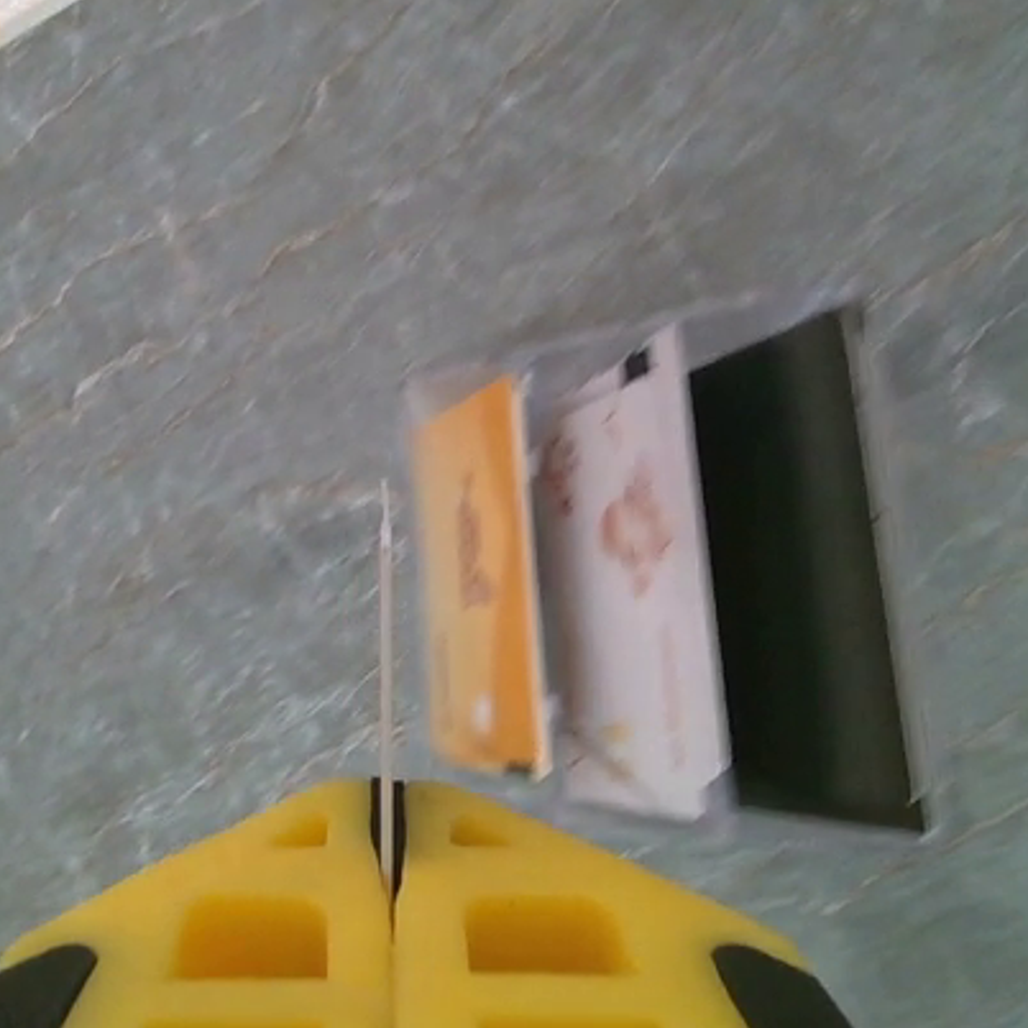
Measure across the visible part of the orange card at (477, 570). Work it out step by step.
Actual size ≈ 8.7 cm
Edges: (464, 401), (493, 770)
Size in the image = √((493 - 464)² + (770 - 401)²) = 370 px
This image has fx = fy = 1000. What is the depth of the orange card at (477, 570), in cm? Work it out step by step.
Depth = focal length · actual size / size in the image = 1000 · 8.7 / 370 = 23.5 cm
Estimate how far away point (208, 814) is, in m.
0.292
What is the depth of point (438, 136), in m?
0.298
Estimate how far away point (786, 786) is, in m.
0.175
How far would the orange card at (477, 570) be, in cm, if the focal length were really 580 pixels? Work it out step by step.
Depth = focal length · actual size / size in the image = 580 · 8.7 / 370 = 13.6 cm
